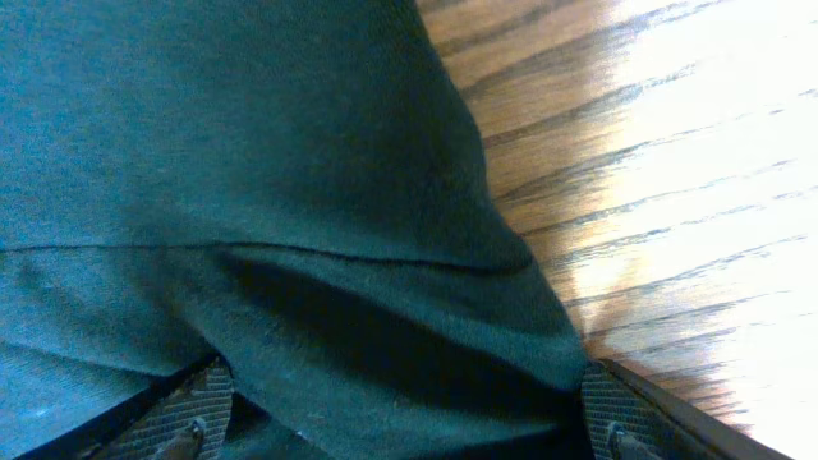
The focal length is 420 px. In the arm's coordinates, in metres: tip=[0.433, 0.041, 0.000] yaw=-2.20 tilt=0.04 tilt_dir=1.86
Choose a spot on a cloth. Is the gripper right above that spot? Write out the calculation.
Cloth: at (251, 217)
Where the gripper would land: (404, 380)
Error right in the picture ≈ -0.031 m
Error up in the picture ≈ 0.039 m
Picture right, in the arm's axes = (cos(yaw), sin(yaw)) = (cos(-2.20), sin(-2.20)) = (-0.589, -0.808)
Picture up, in the arm's axes = (-sin(yaw), cos(yaw)) = (0.808, -0.589)
Move = error right · picture right + error up · picture up = -0.031 · (-0.589, -0.808) + 0.039 · (0.808, -0.589) = (0.050, 0.002) m
Goal = tip + move = (0.433, 0.041) + (0.050, 0.002) = (0.483, 0.043) m
Length of the move = √(0.050² + 0.002²) = 0.050 m
Lined up (within 0.02 m)? 0.050 ≥ 0.02, so no
